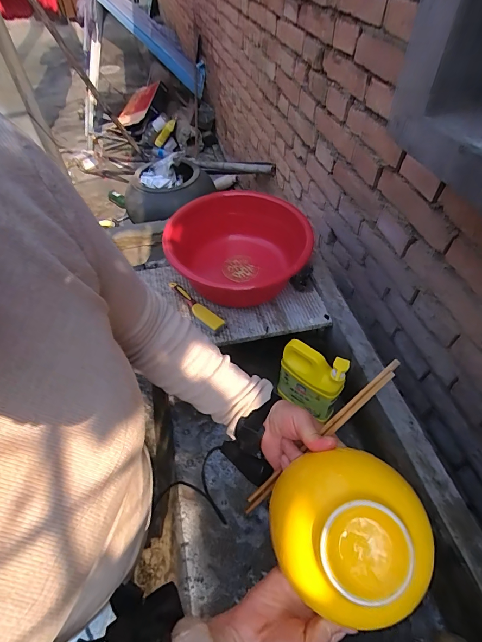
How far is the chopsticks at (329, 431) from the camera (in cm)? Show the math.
Edge pixels: (247, 506), (399, 362)
True span ≈ 24.1 cm
Span in pixels = √((399 − 247)² + (506 − 362)²) = 209 px
Focal length ≈ 340 px
Depth = focal length × true span ÷ span in pixels = 340 × 24.1 ÷ 209 = 39.2 cm
